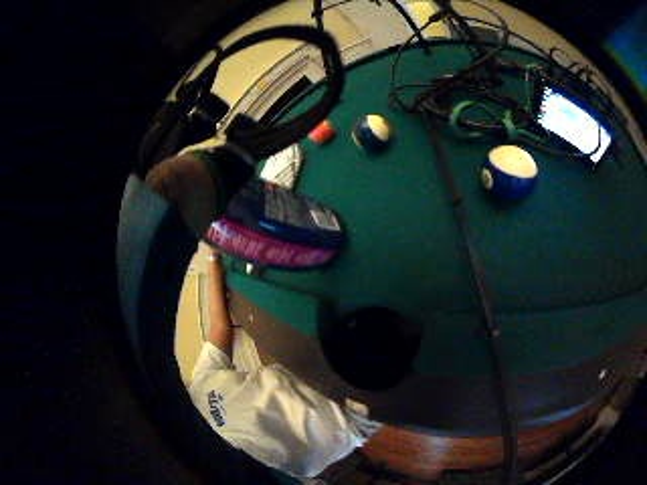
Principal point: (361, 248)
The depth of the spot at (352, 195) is 9 in.
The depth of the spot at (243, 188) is 4 in.
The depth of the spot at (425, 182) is 7 in.
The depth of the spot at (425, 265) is 6 in.
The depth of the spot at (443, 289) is 6 in.
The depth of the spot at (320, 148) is 13 in.
